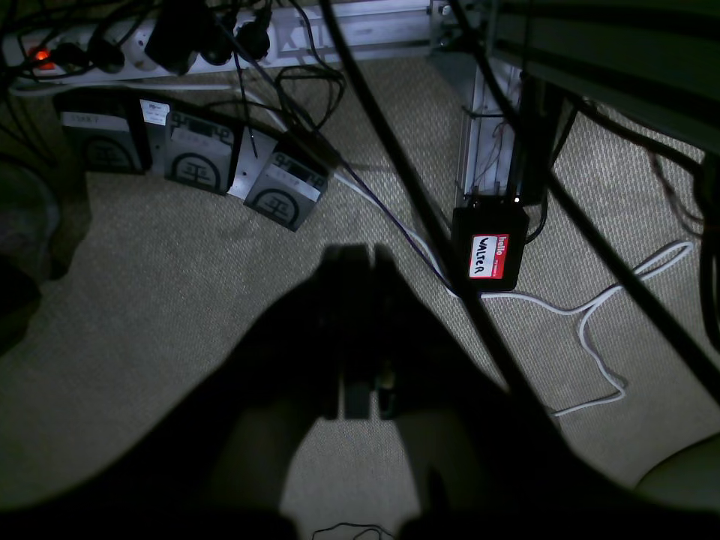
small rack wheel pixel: small rack wheel not visible
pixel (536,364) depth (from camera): 32.4 inches
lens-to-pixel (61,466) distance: 38.9 inches
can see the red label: yes
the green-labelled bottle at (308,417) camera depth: can't see any green-labelled bottle
